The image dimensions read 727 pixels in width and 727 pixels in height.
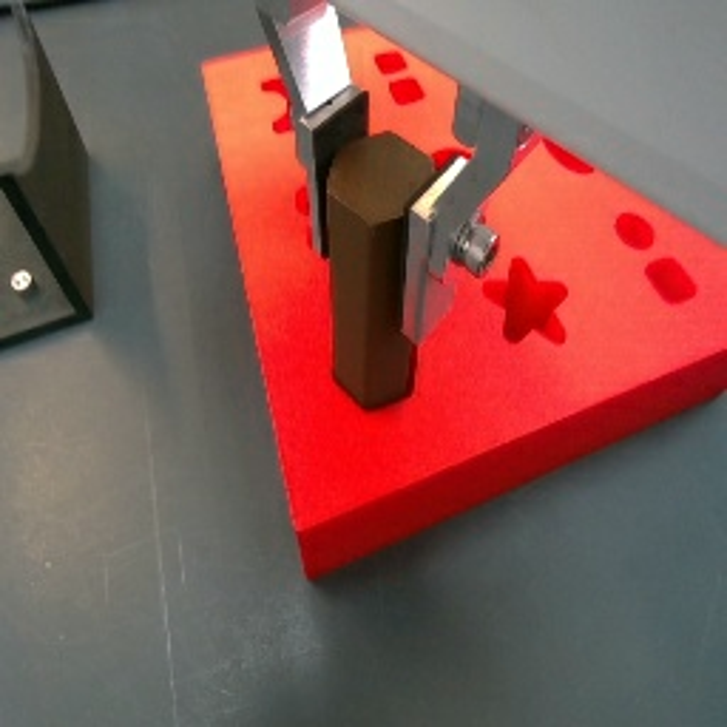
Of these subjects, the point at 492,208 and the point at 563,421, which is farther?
the point at 492,208

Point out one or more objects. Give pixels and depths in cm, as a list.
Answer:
- rod (370, 285): 13.0 cm

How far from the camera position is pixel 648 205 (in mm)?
220

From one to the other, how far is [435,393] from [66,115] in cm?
27.5

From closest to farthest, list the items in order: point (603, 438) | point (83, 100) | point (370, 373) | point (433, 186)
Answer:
point (433, 186), point (370, 373), point (603, 438), point (83, 100)

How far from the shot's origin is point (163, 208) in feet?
0.946

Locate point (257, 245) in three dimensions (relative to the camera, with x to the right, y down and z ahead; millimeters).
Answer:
(-46, -41, 206)

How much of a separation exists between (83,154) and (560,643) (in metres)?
0.354

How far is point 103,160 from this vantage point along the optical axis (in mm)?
309

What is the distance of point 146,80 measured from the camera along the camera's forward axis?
35.0 cm

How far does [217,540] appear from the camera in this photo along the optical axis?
19.8cm

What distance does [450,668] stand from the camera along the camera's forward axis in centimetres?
17.7

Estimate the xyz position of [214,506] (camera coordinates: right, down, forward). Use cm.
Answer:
(-6.5, 5.0, 20.5)

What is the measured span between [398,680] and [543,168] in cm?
19.7

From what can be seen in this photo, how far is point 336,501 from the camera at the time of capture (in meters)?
0.155

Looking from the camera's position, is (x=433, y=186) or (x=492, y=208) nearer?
(x=433, y=186)

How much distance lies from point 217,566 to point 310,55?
157mm

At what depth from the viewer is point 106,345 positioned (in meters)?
0.243
